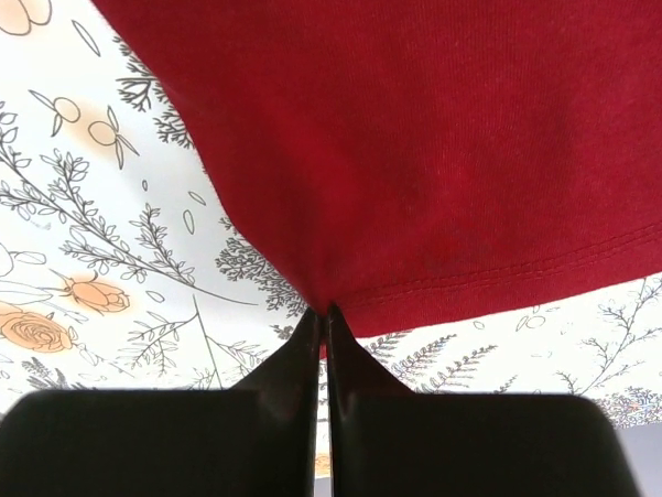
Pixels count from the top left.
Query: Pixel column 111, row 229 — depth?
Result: It's about 13.0 cm away.
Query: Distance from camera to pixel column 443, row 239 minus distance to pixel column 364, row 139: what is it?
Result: 2.2 cm, approximately.
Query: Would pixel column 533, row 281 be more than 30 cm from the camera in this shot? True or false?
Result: False.
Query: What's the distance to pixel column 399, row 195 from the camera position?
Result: About 12.1 cm.
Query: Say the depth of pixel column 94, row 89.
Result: 10.1 cm, roughly.
